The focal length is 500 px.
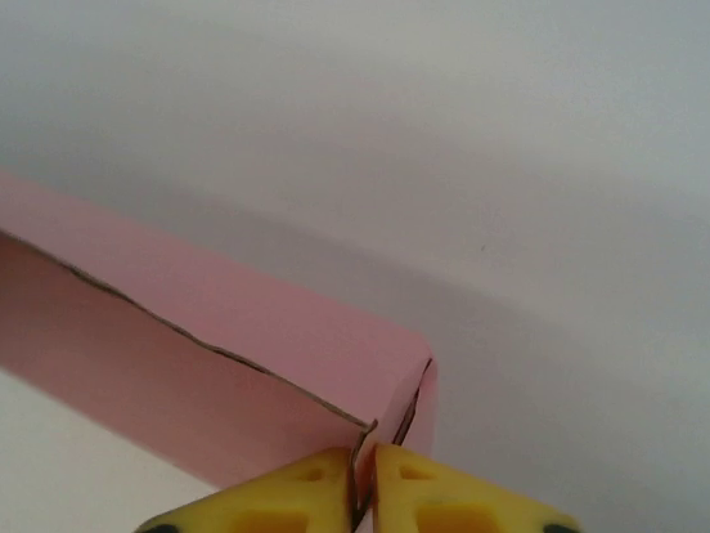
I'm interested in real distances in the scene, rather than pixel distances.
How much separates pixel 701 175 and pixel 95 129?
12.55 inches

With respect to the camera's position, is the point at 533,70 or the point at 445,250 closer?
the point at 445,250

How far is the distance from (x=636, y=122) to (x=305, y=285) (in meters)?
0.178

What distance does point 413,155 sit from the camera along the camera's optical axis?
0.253 m

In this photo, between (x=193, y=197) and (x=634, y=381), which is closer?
(x=634, y=381)

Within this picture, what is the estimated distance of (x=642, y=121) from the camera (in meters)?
0.243

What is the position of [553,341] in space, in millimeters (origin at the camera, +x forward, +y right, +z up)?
(200, 80, -30)

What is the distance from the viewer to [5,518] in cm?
19.7

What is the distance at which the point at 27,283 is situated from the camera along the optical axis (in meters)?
0.114

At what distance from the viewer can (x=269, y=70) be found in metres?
0.297

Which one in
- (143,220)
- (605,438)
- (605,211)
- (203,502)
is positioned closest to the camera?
(203,502)

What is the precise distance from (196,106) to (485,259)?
0.616 feet

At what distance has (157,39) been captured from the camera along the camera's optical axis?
32.6 cm

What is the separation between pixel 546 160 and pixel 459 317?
0.092 meters

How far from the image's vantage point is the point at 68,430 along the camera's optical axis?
0.210 metres

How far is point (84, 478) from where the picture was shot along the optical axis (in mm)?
200

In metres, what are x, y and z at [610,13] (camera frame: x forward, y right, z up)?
(0.280, 0.143, 0.141)
